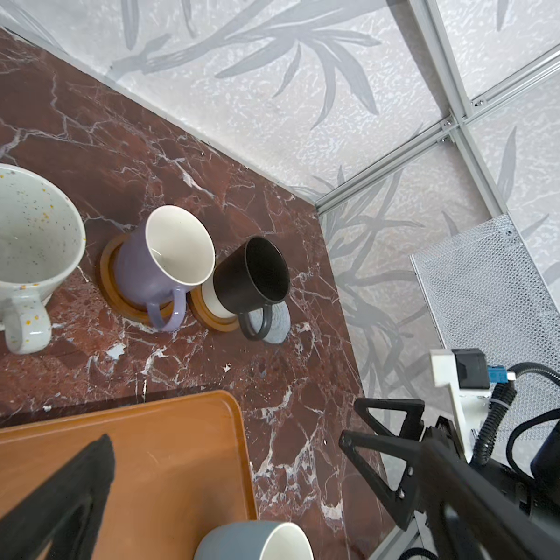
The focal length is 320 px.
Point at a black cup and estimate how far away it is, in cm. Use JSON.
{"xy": [241, 284], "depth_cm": 39.2}
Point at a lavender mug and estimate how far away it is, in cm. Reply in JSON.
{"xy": [167, 230], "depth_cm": 37.7}
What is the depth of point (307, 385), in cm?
57.3
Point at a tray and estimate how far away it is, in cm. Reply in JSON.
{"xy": [182, 485], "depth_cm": 34.3}
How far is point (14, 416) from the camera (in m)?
0.264
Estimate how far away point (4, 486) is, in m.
0.243
